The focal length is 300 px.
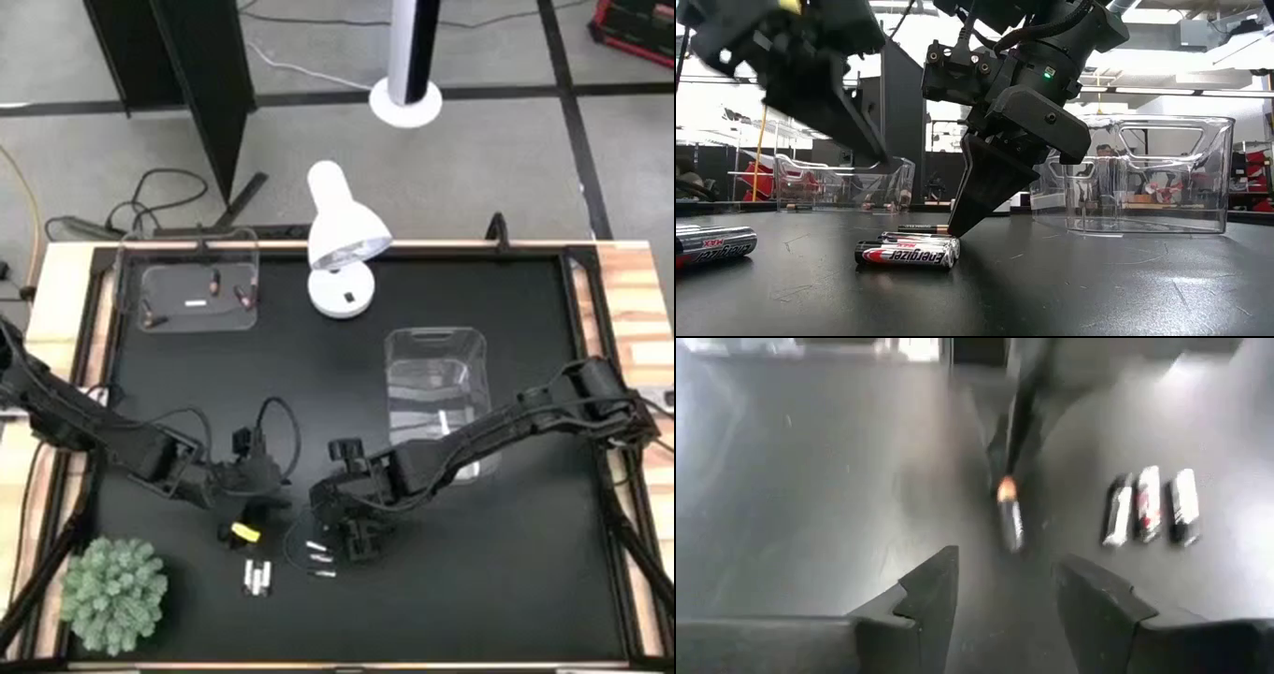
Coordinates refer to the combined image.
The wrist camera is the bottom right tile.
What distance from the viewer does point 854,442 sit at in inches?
8.35

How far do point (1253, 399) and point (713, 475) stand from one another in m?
0.401

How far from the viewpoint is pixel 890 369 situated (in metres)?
0.242

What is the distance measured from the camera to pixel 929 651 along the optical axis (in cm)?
6.6

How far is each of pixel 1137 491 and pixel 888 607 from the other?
0.186 meters

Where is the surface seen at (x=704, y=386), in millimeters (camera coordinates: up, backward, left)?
(95, -232, 211)

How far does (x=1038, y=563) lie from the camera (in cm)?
17.7

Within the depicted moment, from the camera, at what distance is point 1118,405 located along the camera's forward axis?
232mm

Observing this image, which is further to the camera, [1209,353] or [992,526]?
[992,526]

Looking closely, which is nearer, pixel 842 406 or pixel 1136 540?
pixel 1136 540

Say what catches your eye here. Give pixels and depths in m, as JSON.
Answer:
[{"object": "Duracell", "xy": [1010, 524], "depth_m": 0.185}]

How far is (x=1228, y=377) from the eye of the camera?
0.810ft

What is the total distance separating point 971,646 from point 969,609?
0.062 feet

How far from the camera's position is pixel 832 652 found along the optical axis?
0.035 meters

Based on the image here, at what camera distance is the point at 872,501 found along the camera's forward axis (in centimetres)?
19.3

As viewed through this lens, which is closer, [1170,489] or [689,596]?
[689,596]

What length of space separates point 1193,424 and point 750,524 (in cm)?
31.4

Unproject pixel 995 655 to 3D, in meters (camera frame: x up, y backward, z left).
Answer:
(-0.076, -0.156, -0.009)
